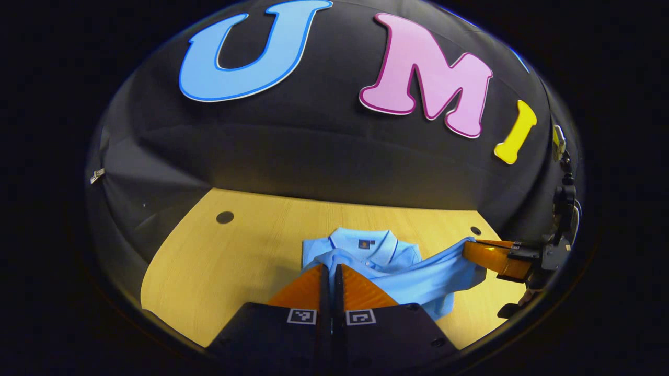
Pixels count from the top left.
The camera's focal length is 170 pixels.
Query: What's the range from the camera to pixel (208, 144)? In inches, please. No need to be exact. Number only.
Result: 12
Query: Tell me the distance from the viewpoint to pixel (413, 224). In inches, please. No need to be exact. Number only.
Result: 18
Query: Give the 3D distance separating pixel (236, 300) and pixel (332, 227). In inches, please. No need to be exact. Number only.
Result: 12
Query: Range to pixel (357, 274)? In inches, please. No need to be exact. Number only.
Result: 5
